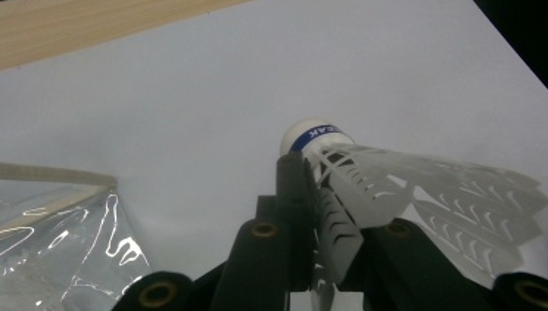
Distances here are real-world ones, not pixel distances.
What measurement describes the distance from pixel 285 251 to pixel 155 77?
12.65 inches

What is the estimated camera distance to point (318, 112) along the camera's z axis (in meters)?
0.37

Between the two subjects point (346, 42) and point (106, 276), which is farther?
point (346, 42)

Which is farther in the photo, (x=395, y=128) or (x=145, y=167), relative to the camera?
(x=395, y=128)

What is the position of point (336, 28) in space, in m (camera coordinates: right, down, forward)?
(0.082, -0.166, 0.418)

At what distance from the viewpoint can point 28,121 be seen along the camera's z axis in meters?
0.30

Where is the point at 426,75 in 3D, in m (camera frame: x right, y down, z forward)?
(0.205, -0.107, 0.423)

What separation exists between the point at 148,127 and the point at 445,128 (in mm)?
353

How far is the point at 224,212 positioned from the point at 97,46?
221 millimetres

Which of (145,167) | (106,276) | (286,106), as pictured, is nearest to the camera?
(106,276)

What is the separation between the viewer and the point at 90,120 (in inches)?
12.39

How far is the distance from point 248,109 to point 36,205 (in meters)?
0.21

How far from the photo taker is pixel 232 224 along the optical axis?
308 mm

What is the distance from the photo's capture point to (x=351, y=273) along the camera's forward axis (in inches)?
2.88

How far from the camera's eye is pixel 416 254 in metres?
0.06

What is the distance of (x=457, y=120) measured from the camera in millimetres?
410

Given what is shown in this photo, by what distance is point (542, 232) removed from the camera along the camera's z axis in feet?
1.24
